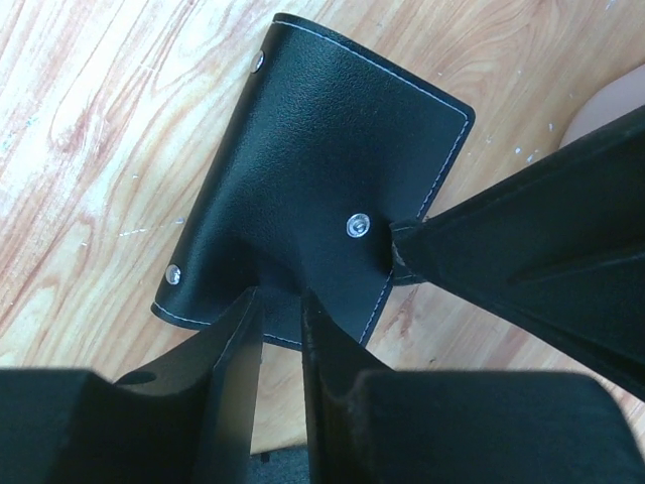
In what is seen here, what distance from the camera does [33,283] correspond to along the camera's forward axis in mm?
138

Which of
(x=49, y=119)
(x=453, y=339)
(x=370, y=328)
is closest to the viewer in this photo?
(x=49, y=119)

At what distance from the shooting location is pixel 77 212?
137mm

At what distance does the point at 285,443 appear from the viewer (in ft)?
0.625

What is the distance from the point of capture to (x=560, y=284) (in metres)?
0.104

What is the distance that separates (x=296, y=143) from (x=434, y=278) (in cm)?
6.1

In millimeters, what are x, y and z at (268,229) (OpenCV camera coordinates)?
(-19, -4, 147)

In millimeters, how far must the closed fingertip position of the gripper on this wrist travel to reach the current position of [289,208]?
30

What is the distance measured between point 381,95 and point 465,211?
51 mm

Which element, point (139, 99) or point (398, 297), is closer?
point (139, 99)

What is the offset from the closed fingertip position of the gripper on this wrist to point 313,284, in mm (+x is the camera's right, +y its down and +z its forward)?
(12, -3, 8)

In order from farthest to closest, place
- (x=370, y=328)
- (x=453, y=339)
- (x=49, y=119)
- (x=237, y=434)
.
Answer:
(x=453, y=339) → (x=370, y=328) → (x=49, y=119) → (x=237, y=434)

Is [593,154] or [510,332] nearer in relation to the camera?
[593,154]

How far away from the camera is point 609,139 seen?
0.083m

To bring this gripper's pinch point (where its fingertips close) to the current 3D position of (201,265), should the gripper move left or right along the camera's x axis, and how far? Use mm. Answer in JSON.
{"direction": "left", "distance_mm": 26}

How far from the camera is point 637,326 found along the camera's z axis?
0.313 feet

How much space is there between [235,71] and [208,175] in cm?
3.6

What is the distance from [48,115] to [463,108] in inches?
5.35

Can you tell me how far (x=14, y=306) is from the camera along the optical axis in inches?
5.43

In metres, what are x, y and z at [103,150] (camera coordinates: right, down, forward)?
(-0.070, -0.029, 0.134)

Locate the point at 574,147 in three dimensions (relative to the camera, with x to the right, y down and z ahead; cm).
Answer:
(5.0, -1.9, 8.9)

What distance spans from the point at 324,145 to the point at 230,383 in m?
0.089

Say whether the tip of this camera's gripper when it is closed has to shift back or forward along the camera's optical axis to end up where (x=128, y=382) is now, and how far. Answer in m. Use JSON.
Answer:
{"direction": "back", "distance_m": 0.080}

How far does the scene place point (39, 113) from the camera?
0.411 ft

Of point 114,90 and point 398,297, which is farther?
point 398,297

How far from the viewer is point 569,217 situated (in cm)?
9.6

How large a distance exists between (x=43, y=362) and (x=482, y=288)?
0.481 ft
